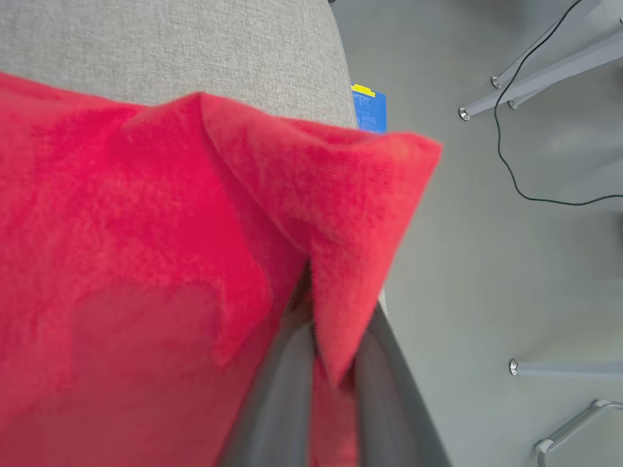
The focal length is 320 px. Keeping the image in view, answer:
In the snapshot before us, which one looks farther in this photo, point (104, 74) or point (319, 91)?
point (319, 91)

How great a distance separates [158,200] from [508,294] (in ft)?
3.330

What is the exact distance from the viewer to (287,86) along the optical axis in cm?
22.5

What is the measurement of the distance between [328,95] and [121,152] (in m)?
0.159

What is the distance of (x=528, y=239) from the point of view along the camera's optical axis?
97.9cm

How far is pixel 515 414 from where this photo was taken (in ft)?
2.768

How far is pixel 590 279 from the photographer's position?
41.61 inches

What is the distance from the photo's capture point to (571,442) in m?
0.888

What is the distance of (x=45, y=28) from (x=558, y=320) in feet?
4.199

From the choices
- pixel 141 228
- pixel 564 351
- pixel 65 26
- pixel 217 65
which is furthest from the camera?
pixel 564 351

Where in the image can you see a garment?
(67, 227)

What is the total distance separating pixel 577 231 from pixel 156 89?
53.00 inches

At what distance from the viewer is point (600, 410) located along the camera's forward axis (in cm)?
93.8

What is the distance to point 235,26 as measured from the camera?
0.705ft

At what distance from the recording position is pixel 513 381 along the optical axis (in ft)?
2.811

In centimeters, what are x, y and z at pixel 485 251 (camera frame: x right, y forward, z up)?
(50.1, 90.7, -5.1)

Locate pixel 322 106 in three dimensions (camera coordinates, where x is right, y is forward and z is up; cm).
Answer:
(0.8, 23.9, 9.6)

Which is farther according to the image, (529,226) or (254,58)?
(529,226)
